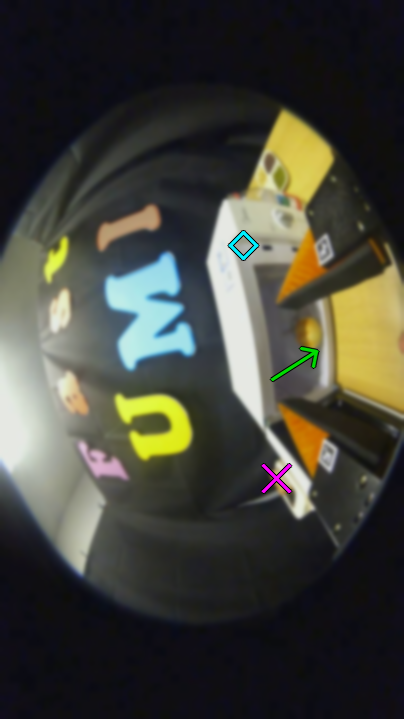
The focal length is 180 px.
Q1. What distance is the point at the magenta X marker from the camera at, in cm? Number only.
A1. 37.4

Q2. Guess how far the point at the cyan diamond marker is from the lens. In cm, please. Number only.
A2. 22.4

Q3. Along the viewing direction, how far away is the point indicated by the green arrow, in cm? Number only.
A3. 34.2

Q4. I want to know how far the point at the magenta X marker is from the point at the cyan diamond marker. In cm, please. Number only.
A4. 52.4

